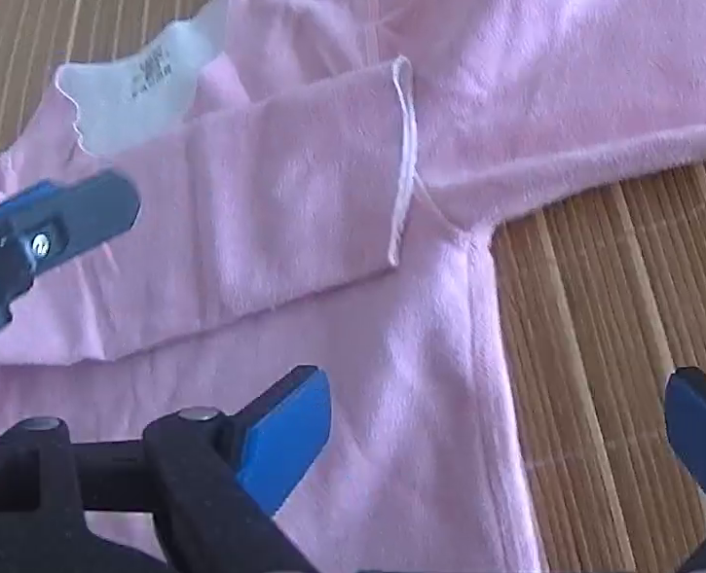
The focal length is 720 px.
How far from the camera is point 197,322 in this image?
31.3cm

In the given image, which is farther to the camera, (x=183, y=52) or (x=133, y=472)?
(x=183, y=52)

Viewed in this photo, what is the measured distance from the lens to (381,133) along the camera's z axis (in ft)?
0.891

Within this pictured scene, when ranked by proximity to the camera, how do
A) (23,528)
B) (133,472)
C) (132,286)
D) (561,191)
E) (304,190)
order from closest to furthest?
(23,528)
(133,472)
(561,191)
(304,190)
(132,286)

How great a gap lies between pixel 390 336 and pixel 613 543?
0.338ft

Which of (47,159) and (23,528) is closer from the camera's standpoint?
(23,528)

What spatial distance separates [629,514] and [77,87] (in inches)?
14.66

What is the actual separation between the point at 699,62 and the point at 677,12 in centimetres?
2.2

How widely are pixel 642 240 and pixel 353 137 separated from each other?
11.8 centimetres

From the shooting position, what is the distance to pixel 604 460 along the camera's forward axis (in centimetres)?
21.2

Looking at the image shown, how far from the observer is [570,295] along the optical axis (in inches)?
8.93

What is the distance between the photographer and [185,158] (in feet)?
1.083

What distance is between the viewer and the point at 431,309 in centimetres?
24.7

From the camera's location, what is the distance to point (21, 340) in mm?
385

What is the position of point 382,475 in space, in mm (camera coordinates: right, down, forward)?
(9, 66, 252)

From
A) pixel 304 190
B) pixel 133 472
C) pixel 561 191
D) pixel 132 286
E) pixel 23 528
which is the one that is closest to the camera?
pixel 23 528

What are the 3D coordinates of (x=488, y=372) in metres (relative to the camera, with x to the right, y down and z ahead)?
(0.043, 0.028, 0.234)

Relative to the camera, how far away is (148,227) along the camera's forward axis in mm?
340

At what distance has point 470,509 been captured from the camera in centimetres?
22.9

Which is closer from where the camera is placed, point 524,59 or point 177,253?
point 524,59

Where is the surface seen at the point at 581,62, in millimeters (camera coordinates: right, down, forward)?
(78, -78, 236)

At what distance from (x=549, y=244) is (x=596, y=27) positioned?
0.263ft

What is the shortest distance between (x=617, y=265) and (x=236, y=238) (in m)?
0.159
